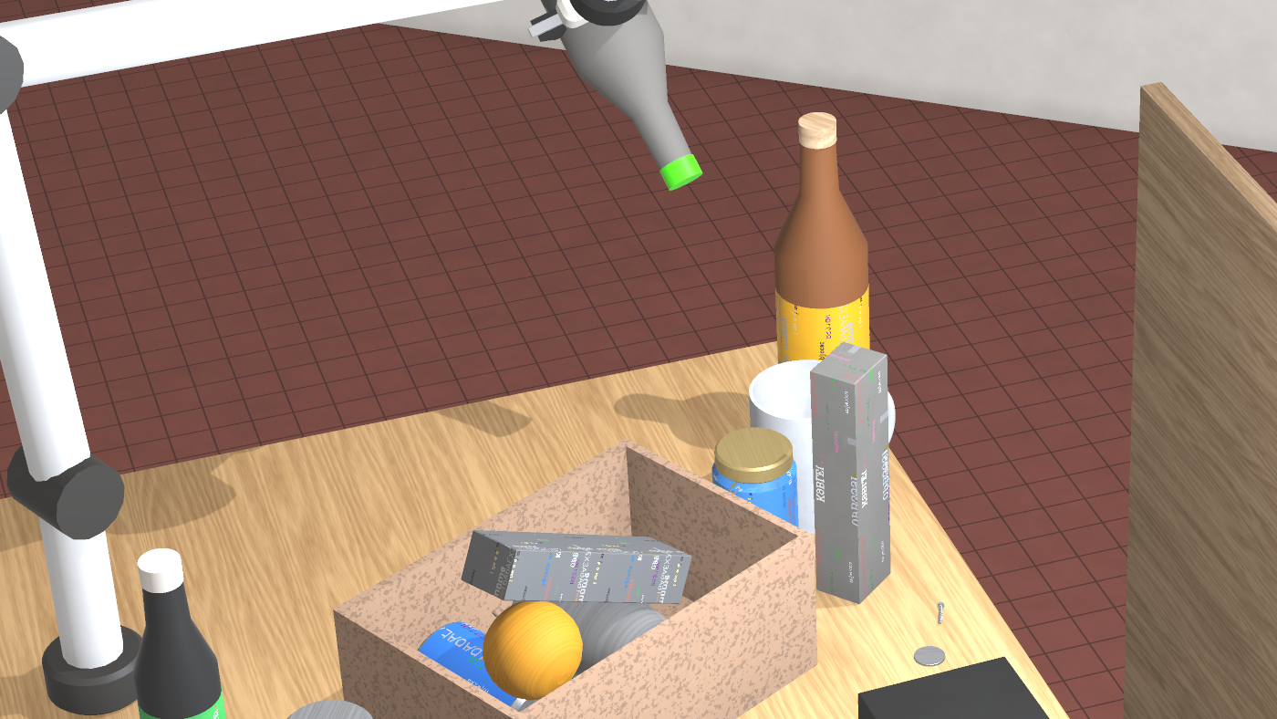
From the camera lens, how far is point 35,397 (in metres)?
2.514

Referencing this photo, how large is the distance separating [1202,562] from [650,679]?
79.1 cm

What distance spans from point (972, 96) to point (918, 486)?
0.969 metres

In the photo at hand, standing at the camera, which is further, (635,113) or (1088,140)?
(1088,140)

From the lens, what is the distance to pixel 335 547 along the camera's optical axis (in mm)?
2829

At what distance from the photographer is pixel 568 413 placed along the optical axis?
298.0cm

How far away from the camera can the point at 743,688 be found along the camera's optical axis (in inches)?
102.60

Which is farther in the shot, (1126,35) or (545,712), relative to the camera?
(1126,35)

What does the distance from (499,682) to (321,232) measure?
2.390 meters

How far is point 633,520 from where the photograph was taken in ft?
9.023

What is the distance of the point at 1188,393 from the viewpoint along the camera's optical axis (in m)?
3.087

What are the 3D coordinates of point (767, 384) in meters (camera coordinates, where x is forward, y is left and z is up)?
(2.824, -0.104, -0.020)

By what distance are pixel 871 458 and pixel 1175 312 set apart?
0.513 meters

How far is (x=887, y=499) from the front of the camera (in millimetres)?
2718

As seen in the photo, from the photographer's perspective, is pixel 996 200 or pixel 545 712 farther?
pixel 996 200

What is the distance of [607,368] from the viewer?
4.486m

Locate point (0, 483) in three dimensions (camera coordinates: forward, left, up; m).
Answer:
(4.332, 0.791, -0.153)
